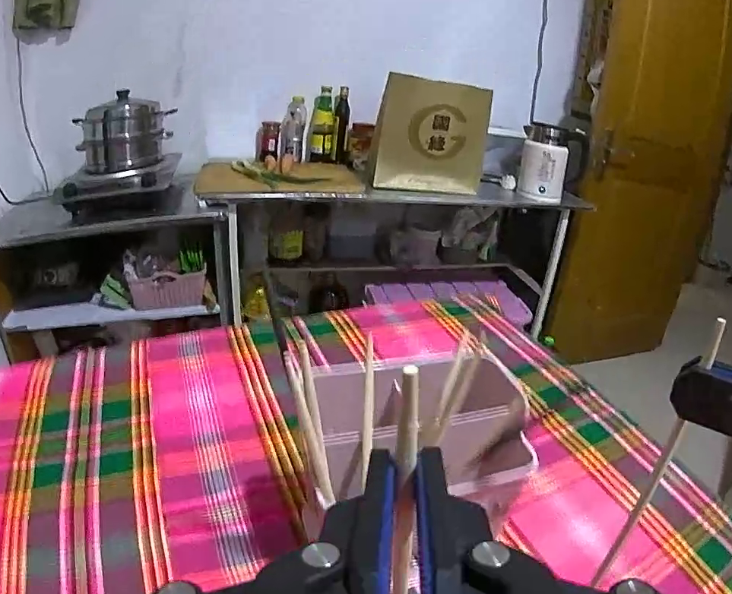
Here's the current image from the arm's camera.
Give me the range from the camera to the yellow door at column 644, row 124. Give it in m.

1.373 m

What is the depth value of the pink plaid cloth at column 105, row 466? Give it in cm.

37.2 cm

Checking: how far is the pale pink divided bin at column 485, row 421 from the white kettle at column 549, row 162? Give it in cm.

117.2 cm

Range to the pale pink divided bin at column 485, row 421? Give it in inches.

12.2 in

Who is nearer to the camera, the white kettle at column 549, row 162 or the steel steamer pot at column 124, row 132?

the steel steamer pot

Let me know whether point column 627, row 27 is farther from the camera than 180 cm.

nope

